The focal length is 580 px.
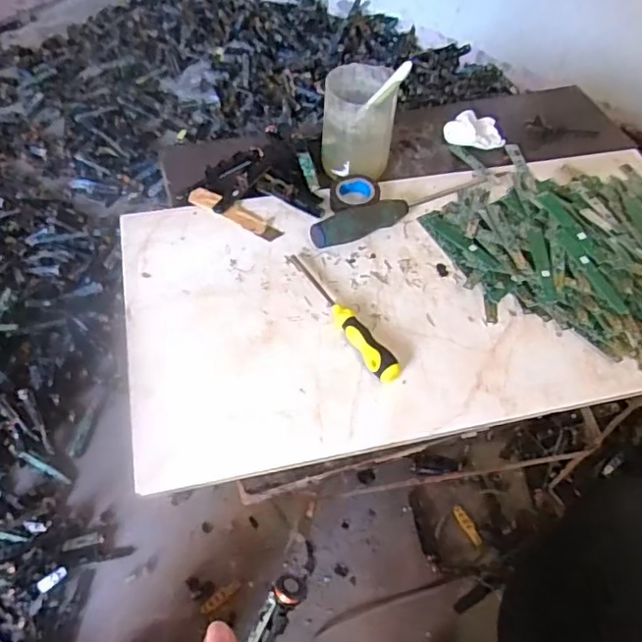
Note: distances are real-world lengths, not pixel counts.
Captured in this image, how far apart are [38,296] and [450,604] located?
2.640 feet

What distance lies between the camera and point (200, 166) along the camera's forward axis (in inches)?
24.59

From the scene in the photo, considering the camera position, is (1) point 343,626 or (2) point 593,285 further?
(1) point 343,626

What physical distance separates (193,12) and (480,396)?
1362 millimetres

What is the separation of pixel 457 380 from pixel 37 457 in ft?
2.156

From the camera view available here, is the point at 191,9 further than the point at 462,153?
Yes

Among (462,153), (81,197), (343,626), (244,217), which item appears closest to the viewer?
(244,217)

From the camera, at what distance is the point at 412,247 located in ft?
1.893

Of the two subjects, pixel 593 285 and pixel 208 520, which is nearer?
pixel 593 285

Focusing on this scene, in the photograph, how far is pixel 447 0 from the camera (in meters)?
1.293

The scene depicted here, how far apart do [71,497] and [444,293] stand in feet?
2.050

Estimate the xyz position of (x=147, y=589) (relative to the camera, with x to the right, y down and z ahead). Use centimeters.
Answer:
(-23.2, 35.9, 78.3)

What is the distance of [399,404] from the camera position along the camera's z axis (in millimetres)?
481

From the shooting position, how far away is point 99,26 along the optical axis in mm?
1431

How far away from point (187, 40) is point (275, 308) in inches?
44.86

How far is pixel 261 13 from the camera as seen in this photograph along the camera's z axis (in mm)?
1450

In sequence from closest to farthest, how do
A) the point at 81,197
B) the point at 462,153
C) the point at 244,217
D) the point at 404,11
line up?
the point at 244,217, the point at 462,153, the point at 81,197, the point at 404,11

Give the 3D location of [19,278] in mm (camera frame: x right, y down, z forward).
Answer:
(-525, -74, 1018)

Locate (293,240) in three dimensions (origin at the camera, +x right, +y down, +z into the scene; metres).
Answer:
(-0.027, -0.078, 0.571)

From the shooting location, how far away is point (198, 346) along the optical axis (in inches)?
19.49

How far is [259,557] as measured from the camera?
2.674 ft

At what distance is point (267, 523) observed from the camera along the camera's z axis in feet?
2.764

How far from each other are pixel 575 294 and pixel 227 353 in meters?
0.317
